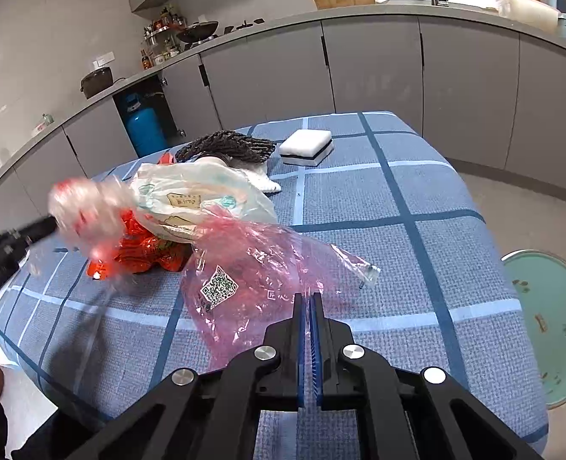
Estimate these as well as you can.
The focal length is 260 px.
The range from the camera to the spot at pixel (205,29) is 1.406 m.
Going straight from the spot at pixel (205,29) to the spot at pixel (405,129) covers 1.795 m.
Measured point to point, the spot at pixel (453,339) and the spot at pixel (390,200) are 0.159 m apart.
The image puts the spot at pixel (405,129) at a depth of 0.382 m.
